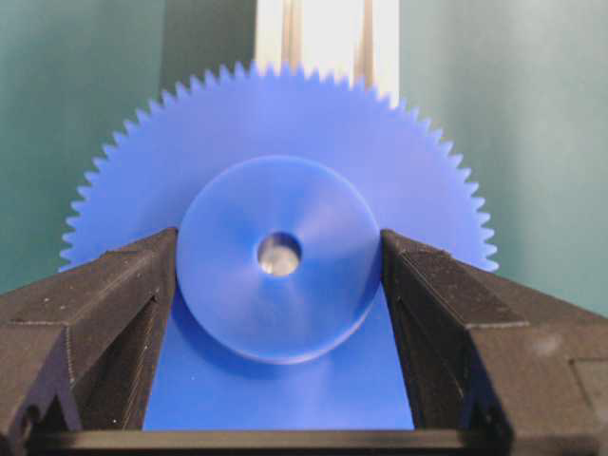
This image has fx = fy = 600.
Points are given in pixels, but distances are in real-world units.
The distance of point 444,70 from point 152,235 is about 13.2 cm.
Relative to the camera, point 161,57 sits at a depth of 23.0 cm.
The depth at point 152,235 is 14.6 cm.
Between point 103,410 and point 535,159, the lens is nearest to point 103,410.
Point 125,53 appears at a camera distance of 22.9 cm.
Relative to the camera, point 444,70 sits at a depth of 22.2 cm.
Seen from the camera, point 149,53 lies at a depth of 23.0 cm.
